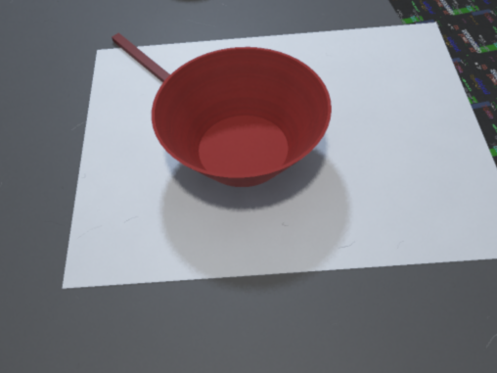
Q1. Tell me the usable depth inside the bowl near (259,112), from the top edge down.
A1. 0.05 m

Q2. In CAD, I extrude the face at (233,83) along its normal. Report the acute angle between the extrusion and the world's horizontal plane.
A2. 31°

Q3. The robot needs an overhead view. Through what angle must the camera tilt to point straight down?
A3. 37°

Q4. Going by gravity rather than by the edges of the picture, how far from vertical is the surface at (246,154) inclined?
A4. 90°

